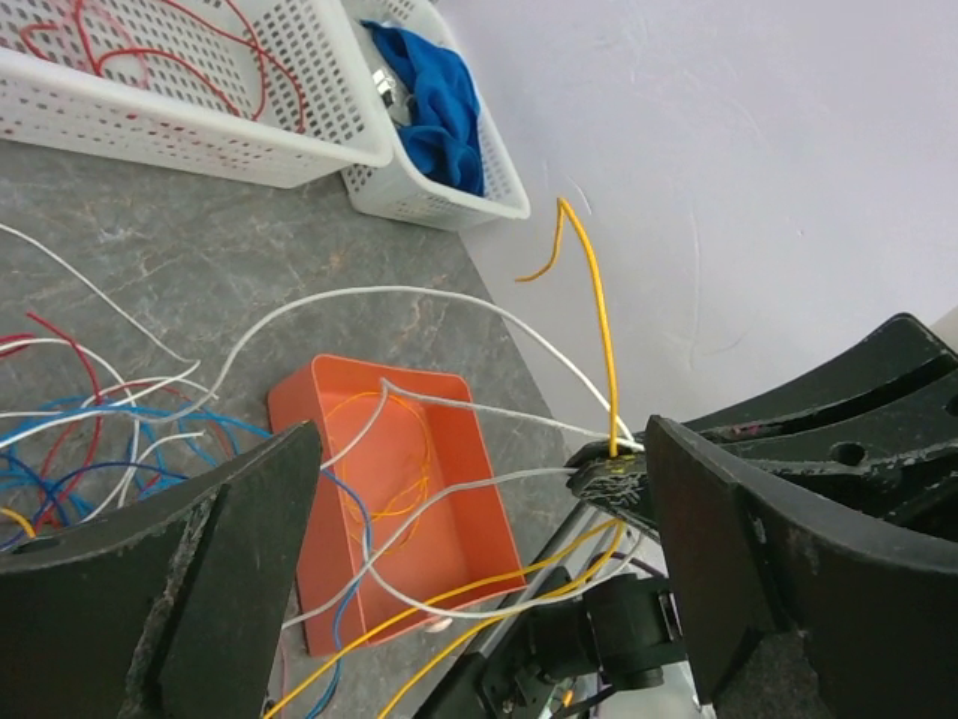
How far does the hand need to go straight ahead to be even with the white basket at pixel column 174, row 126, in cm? 28.1 cm
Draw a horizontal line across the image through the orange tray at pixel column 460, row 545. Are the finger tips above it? yes
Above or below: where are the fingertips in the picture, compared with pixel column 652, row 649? above
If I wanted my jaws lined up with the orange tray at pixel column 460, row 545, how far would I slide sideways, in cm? left 2.3 cm
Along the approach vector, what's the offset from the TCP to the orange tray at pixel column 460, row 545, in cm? 13.2 cm
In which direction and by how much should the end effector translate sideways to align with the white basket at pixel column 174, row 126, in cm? left 20.3 cm
